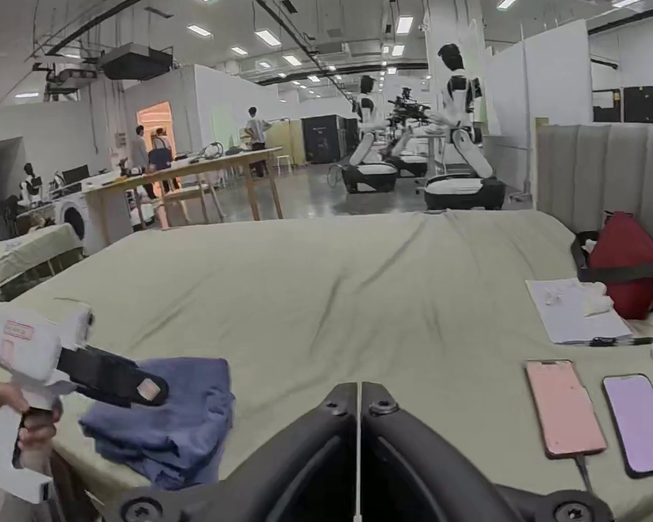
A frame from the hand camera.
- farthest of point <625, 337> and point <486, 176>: point <486, 176>
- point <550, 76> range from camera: 207 cm
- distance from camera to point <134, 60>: 508 cm
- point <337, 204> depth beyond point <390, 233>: 274 cm
